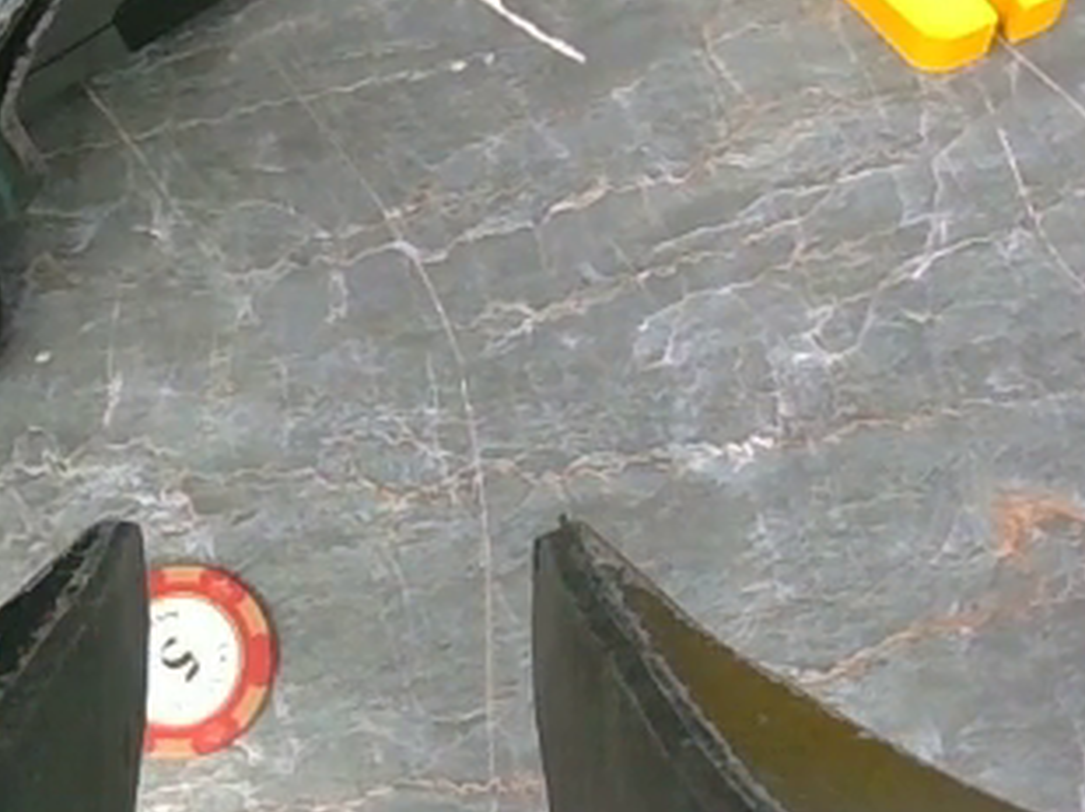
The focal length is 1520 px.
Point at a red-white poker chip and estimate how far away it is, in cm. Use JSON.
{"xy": [211, 652], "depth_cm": 31.3}
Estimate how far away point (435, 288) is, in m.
0.328
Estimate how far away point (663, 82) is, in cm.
33.1
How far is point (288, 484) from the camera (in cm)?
32.3
